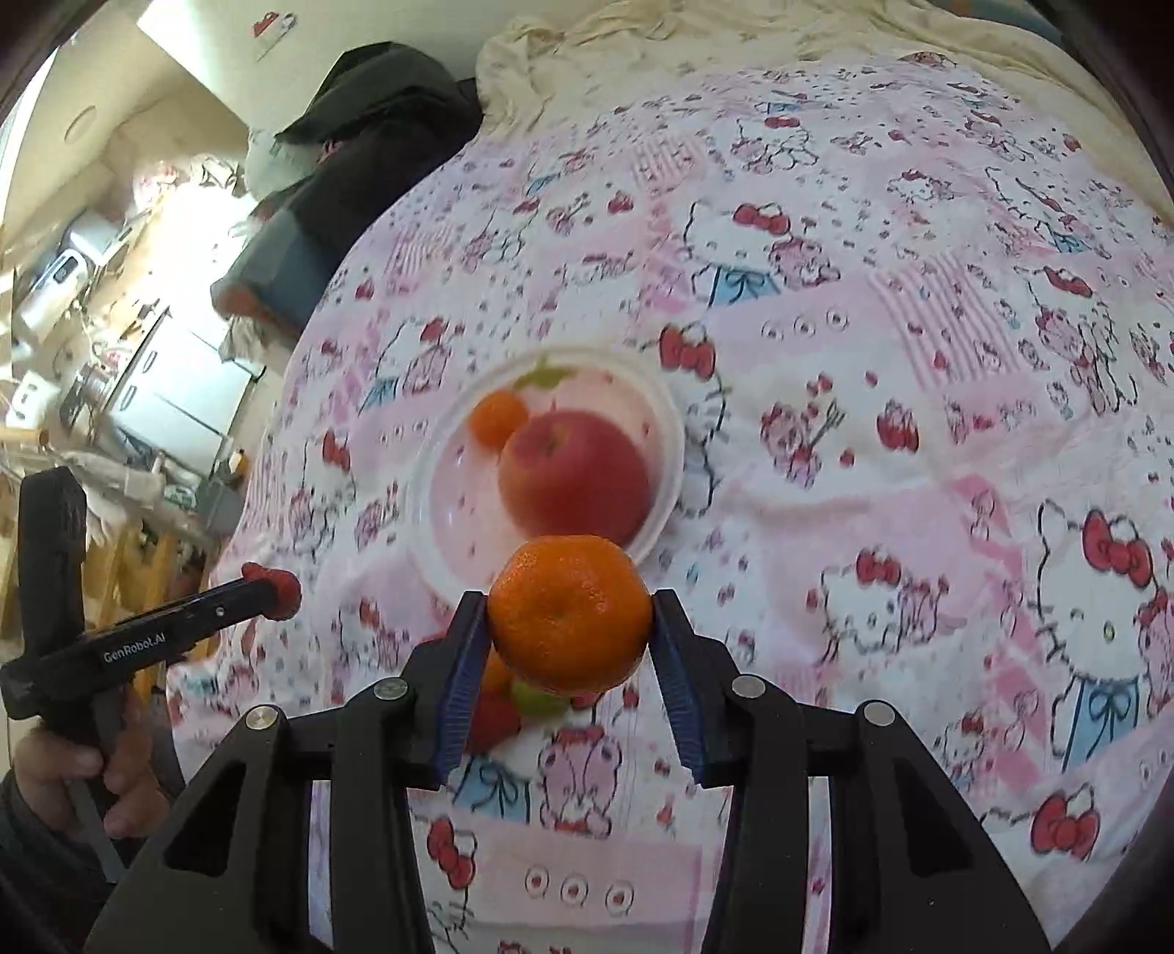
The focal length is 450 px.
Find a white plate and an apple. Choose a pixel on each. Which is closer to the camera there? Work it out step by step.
White plate: at (462, 534), depth ≈ 31.6 cm
Apple: at (572, 472), depth ≈ 22.4 cm
Compare the depths: 22.4 < 31.6
Closer: apple
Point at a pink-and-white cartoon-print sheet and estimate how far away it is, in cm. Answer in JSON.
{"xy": [907, 323], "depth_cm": 20.6}
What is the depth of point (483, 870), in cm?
18.0
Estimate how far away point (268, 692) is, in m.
0.301
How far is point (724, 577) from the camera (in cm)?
22.0
